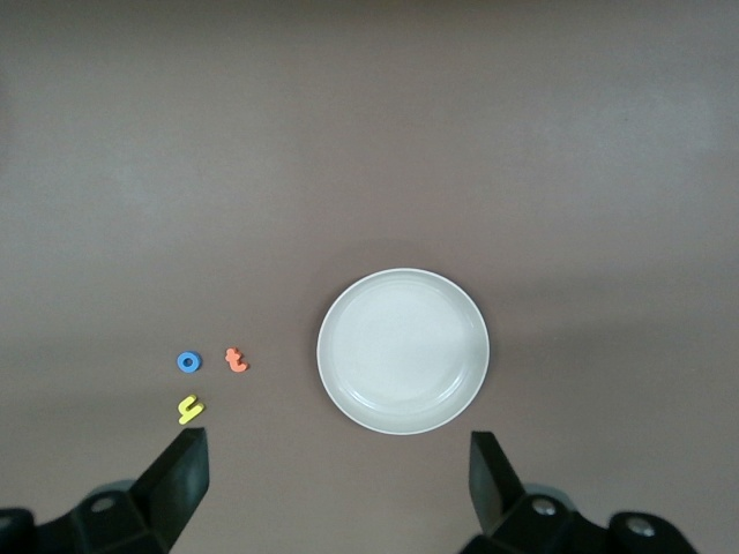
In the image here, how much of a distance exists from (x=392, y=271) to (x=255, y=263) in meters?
0.158

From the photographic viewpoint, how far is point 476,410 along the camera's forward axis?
54.6 cm

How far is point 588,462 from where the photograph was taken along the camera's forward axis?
557mm

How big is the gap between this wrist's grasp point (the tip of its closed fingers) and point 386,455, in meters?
0.421

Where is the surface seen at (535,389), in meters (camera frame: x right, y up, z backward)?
(0.199, -0.135, -0.543)

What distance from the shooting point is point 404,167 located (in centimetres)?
50.6

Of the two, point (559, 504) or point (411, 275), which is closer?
point (559, 504)

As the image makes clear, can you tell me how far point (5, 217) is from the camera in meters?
0.506

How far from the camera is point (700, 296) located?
0.531 meters

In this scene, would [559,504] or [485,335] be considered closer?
[559,504]

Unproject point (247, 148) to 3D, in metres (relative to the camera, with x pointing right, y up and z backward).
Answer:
(-0.140, 0.147, -0.500)

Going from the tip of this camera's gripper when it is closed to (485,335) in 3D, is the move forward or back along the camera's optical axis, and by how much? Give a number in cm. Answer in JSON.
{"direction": "forward", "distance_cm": 34.9}

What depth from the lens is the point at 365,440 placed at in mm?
549

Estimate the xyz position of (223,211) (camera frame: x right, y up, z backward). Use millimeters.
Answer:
(-170, 77, -510)

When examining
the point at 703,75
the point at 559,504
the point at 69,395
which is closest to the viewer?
the point at 559,504

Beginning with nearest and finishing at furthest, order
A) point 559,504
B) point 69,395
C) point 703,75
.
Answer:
point 559,504 < point 703,75 < point 69,395

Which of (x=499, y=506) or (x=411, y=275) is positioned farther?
(x=411, y=275)

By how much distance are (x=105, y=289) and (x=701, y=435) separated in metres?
0.748

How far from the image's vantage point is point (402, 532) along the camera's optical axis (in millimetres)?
567

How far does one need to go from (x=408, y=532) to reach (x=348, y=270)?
1.132 ft

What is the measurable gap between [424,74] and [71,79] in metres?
0.389

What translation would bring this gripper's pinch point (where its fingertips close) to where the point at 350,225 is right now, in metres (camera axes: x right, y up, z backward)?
(-0.014, 0.121, -0.350)

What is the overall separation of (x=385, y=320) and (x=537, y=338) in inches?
7.28

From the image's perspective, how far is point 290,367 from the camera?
53.6cm

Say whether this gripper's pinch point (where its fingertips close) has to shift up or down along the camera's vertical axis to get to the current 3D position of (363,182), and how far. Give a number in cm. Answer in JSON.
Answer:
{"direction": "up", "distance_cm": 16.9}

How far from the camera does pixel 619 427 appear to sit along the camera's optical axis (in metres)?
0.551

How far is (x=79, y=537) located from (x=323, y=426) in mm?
468
